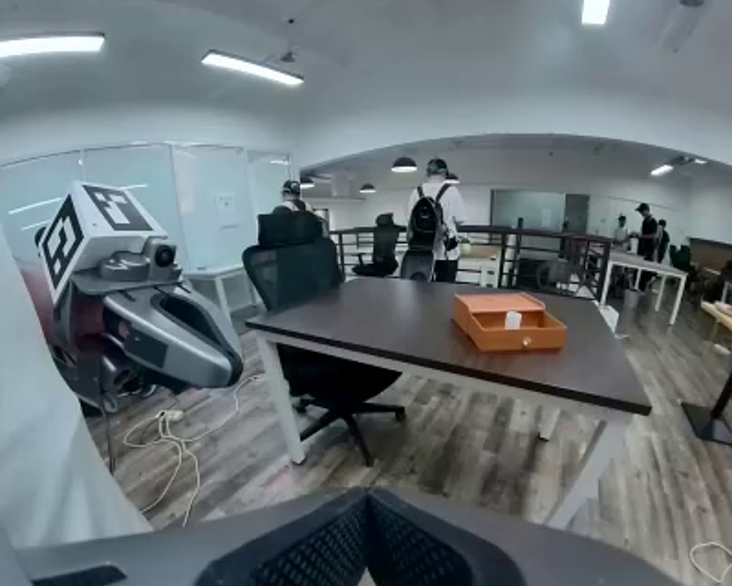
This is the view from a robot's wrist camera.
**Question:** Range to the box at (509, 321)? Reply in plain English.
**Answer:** The box at (509, 321) lies at roughly 0.72 m from the camera.

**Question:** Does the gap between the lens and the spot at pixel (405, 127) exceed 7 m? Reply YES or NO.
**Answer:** NO

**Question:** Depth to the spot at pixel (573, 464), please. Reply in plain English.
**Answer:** The spot at pixel (573, 464) appears at a camera distance of 1.03 m.

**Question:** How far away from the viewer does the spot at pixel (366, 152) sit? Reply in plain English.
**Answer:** The spot at pixel (366, 152) appears at a camera distance of 4.55 m.

